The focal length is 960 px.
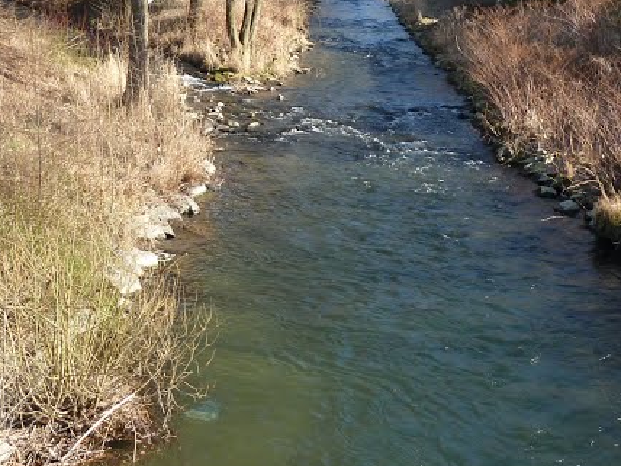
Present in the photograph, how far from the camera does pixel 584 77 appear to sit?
19251mm

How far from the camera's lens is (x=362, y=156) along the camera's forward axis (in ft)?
57.0

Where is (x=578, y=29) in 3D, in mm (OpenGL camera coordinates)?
(6343, 4832, -22738)

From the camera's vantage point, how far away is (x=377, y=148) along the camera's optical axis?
710 inches

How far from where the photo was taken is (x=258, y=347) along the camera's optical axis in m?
9.33

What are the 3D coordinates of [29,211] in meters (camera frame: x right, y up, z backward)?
(-2.62, 0.21, -8.93)

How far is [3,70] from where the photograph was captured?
19.4 metres

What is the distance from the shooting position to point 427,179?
51.8 feet

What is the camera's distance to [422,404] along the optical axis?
27.6 feet

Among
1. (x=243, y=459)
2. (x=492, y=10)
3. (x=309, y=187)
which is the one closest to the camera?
(x=243, y=459)

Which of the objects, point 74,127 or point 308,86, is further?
point 308,86

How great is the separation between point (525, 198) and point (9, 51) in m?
12.5

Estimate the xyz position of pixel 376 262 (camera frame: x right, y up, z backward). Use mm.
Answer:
(789, -333, -11761)

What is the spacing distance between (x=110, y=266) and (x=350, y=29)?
103 feet

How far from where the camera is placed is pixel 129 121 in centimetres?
1520

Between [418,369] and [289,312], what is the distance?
5.67ft

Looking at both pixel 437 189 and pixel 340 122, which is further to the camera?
pixel 340 122

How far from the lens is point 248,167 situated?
1638 cm

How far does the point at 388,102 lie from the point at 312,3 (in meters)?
26.8

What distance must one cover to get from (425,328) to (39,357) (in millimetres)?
4156

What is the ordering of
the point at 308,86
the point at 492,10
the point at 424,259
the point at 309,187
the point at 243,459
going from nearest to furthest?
the point at 243,459 → the point at 424,259 → the point at 309,187 → the point at 308,86 → the point at 492,10

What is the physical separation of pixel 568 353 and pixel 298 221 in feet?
15.9

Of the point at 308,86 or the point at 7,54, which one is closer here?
the point at 7,54
